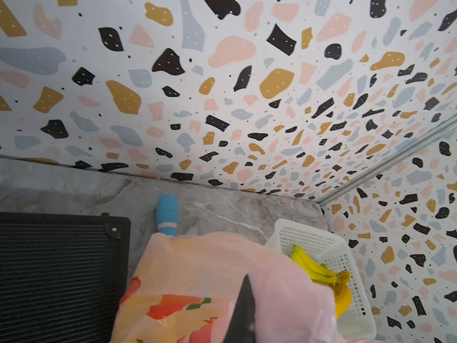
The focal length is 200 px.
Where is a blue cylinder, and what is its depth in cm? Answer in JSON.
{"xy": [167, 213], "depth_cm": 41.1}
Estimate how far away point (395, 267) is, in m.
0.727
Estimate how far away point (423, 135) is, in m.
0.691
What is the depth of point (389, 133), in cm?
63.2
